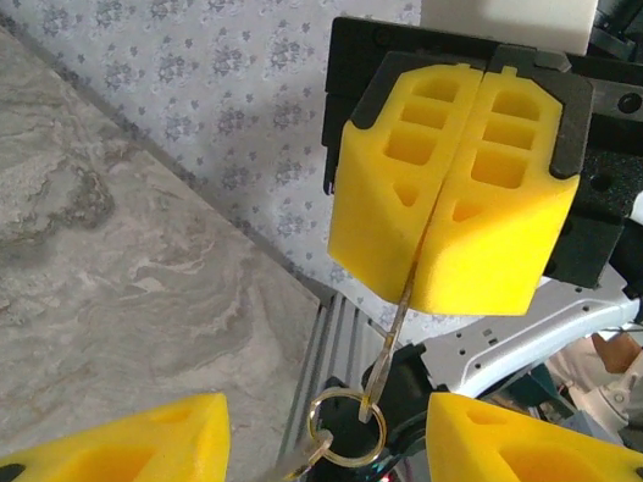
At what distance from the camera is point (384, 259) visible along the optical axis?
3.73 inches

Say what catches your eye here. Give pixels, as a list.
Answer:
- key [397,319]

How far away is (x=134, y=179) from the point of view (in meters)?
0.619

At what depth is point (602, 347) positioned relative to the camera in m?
1.335

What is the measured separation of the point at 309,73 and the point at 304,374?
417 millimetres

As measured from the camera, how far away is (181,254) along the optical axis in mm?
578

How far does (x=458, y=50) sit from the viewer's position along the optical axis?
0.138 meters

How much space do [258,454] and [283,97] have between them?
1.600 ft

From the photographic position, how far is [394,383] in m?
0.462

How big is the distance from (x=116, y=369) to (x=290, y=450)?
0.192 metres

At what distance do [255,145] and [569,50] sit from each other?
62.6 centimetres

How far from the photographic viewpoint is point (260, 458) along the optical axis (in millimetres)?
446

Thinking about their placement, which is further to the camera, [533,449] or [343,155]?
[343,155]

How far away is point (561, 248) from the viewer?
152 mm

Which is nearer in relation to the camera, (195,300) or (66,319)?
(66,319)

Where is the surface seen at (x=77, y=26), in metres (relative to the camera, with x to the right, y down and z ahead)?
(-0.364, -0.320, 0.706)

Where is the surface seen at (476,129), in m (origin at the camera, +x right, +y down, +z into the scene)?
(0.034, -0.025, 0.106)

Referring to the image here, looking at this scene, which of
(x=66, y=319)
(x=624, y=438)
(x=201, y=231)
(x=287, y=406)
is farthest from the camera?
(x=624, y=438)
